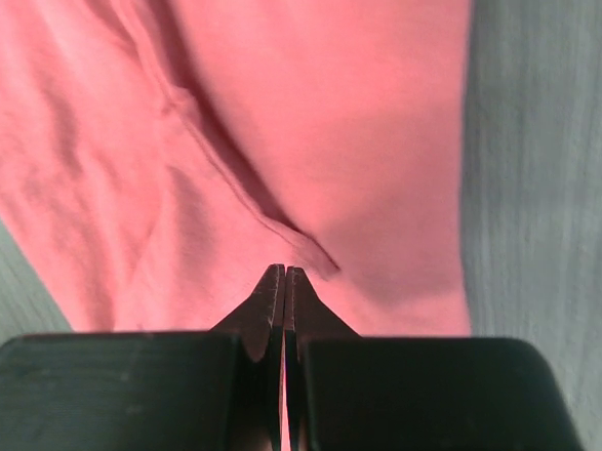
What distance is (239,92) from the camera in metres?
0.149

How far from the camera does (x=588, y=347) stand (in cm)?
18.7

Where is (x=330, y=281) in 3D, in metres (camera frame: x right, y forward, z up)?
(0.013, 0.175, -0.024)

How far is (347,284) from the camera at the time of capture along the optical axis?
17.6 cm

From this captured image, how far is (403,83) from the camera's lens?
138 millimetres

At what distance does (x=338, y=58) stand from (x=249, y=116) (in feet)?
0.128

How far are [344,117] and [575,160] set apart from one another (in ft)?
0.291

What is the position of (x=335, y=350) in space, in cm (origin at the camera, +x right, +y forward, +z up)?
(0.3, 3.4, -1.1)

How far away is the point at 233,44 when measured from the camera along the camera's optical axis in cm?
14.1

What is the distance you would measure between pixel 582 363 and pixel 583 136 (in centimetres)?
11.2

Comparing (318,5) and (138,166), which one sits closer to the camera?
(318,5)

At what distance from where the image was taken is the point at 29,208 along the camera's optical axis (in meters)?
0.193

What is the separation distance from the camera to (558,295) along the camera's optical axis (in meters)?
0.177

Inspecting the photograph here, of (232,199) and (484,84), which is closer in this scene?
(484,84)

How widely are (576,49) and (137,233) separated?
7.38 inches

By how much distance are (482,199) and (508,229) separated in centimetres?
1.8

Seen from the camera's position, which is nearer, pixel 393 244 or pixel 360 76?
pixel 360 76

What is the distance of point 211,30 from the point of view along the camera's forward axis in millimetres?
140

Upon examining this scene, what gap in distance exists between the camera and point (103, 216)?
189 millimetres

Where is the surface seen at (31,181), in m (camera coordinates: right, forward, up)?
(-0.128, 0.187, 0.021)

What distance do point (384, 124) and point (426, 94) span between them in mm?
17
